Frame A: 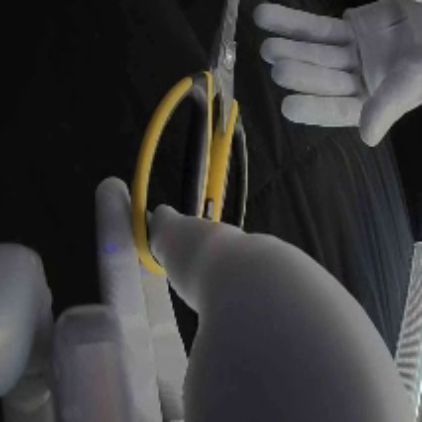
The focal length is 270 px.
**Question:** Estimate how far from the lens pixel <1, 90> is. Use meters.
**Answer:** It's roughly 0.381 m from the lens.

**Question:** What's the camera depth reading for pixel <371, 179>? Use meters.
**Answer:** Close to 1.520 m.

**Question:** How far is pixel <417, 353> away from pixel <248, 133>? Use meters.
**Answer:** Estimated: 1.660 m.

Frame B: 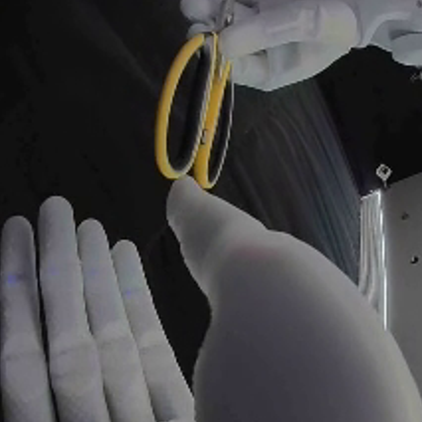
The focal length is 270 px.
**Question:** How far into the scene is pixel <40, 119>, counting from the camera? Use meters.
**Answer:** Somewhere near 0.477 m.

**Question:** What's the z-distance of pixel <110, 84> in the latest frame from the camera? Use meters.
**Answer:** Pixel <110, 84> in the latest frame sits about 0.632 m away.

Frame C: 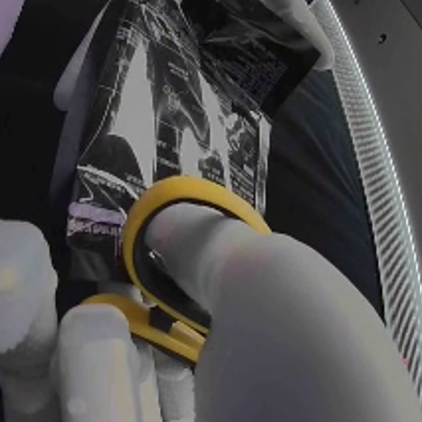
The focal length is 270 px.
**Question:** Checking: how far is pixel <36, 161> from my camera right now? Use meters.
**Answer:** Roughly 0.587 m.

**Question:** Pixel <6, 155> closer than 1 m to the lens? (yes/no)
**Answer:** yes

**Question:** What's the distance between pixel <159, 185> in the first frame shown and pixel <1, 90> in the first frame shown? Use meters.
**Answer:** Approximately 0.343 m.

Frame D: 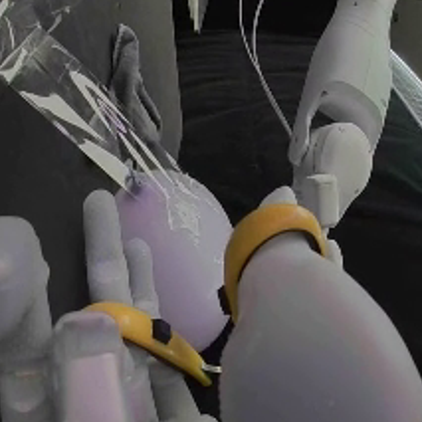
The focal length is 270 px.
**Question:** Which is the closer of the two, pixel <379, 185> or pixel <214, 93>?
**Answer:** Pixel <379, 185> is in front.

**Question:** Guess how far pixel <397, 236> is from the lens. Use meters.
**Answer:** Somewhere near 1.076 m.

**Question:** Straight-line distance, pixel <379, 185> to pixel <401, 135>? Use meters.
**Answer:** ~0.585 m

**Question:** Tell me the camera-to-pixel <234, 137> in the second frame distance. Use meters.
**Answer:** 0.992 m.

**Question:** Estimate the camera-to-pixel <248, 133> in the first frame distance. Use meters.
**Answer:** About 0.788 m from the camera.

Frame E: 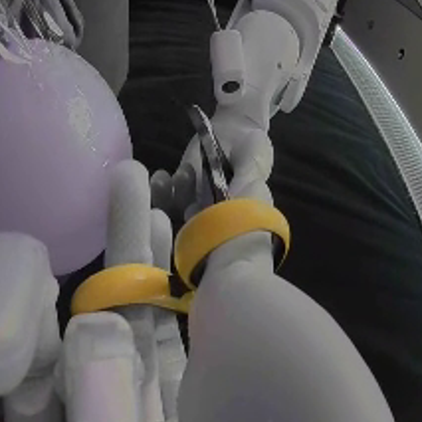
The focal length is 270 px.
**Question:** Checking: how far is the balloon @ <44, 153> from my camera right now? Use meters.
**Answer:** Close to 0.168 m.

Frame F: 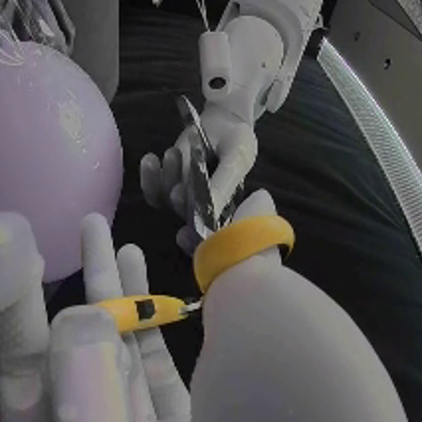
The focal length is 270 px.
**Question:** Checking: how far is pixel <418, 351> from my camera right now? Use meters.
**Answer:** It's about 0.940 m away.

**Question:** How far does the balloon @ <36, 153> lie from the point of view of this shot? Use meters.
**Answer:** About 0.164 m.

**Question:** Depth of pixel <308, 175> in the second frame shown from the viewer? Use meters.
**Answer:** Roughly 1.498 m from the viewpoint.

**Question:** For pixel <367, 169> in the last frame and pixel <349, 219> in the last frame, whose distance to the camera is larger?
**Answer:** Pixel <367, 169> in the last frame is further away.

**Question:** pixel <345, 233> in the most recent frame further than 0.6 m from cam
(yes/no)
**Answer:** yes

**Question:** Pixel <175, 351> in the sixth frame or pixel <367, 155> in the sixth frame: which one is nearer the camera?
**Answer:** Pixel <175, 351> in the sixth frame is nearer.

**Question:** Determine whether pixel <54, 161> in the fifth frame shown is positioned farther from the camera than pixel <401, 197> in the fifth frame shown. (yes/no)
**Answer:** no

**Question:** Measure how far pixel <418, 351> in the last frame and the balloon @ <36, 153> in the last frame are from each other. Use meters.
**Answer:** Best guess: 1.436 m.

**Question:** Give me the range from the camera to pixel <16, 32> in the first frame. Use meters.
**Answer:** That's 0.412 m.

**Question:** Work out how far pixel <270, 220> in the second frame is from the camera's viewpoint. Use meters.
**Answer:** Maybe 1.042 m.

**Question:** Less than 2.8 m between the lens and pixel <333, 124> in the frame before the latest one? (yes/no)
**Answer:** yes

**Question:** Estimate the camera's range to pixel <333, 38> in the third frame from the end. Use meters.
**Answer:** 0.305 m, roughly.

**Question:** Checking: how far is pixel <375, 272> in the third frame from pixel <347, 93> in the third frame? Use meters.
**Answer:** My estimate is 1.071 m.

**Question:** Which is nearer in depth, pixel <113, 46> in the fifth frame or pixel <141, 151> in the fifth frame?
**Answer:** The closer one is pixel <113, 46> in the fifth frame.

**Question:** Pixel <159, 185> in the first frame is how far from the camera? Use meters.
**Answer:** It's 0.556 m away.

